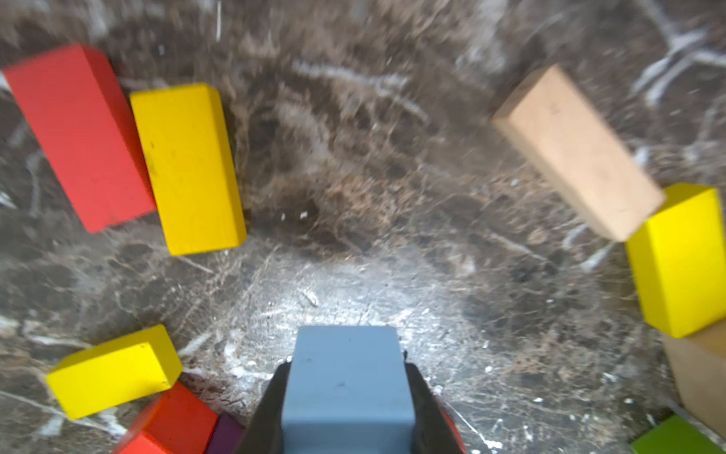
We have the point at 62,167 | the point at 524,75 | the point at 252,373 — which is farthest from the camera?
the point at 252,373

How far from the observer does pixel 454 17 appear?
0.395ft

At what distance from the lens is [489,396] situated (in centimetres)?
16.8

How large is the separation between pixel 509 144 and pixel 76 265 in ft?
0.658

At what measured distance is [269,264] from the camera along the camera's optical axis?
0.452ft

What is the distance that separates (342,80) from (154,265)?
0.374ft

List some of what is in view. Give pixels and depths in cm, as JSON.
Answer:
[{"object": "light blue building block", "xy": [347, 394], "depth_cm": 7.3}]

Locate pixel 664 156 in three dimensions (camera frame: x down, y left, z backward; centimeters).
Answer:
(-3.1, -13.7, -14.4)

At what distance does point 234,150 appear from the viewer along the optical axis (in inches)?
4.89

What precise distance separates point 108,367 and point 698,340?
266 mm

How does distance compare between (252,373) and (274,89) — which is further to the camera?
(252,373)

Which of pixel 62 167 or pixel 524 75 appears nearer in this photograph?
pixel 62 167

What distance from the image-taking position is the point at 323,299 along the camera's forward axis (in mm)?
145

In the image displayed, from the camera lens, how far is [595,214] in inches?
5.22

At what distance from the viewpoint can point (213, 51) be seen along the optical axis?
0.374 ft

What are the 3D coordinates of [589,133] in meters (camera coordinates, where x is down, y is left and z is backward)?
(-0.035, -0.090, -0.123)

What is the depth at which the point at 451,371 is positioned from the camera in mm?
162

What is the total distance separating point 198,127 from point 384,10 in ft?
0.277
